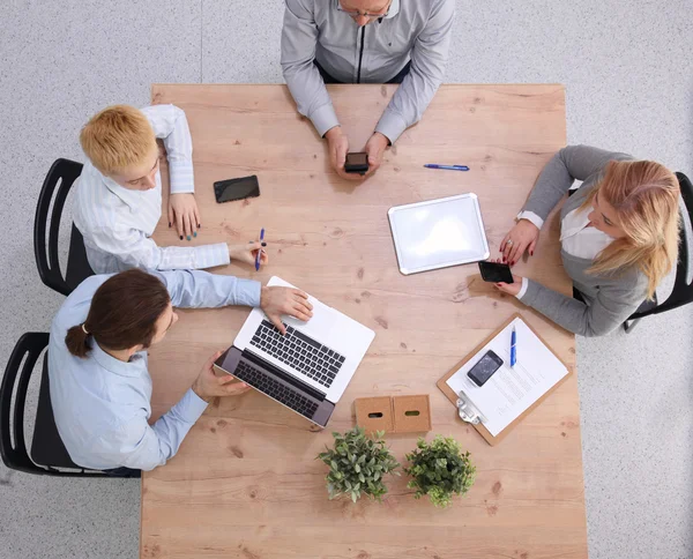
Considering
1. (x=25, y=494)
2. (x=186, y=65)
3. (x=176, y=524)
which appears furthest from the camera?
(x=186, y=65)

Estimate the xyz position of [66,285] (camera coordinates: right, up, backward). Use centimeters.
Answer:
(-84, -2, -164)

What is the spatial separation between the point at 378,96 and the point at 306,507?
3.78ft

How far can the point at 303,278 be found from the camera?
4.91 ft

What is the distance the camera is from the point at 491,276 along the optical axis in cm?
145

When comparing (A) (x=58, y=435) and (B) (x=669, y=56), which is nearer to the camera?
(A) (x=58, y=435)

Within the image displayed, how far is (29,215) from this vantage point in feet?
7.47

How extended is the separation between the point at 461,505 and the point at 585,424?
1.02 metres

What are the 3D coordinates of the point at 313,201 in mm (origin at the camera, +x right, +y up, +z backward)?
(-93, 220, -1542)

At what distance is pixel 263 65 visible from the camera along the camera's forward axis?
243 centimetres

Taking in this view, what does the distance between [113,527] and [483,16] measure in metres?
2.61

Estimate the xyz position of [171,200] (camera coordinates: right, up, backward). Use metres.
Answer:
(-0.48, 0.22, -1.50)

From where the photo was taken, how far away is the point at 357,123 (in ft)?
5.24

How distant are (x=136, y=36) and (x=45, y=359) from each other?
1519 mm

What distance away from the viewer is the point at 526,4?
8.11ft

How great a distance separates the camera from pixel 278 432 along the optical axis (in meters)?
1.40

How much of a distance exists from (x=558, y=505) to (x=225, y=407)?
88 centimetres

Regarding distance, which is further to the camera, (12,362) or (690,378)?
(690,378)

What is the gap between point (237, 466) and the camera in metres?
1.38

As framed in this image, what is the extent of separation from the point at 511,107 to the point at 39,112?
196 cm

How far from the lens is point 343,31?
160cm

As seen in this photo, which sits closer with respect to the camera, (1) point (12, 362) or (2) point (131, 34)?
(1) point (12, 362)

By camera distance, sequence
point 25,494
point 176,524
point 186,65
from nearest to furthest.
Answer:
point 176,524 < point 25,494 < point 186,65
